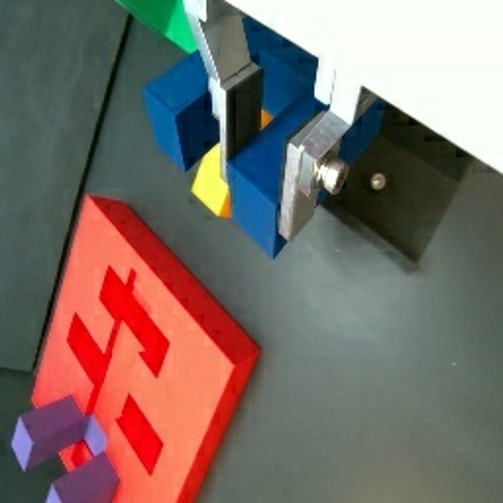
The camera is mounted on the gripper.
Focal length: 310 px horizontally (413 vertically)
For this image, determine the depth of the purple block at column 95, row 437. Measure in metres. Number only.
0.355
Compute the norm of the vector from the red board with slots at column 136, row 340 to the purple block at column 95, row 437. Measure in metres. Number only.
0.113
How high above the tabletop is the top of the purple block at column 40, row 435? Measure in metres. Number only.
0.109
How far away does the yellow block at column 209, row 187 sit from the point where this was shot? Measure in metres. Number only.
0.287
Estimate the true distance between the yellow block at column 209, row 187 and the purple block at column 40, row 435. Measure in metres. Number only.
0.257
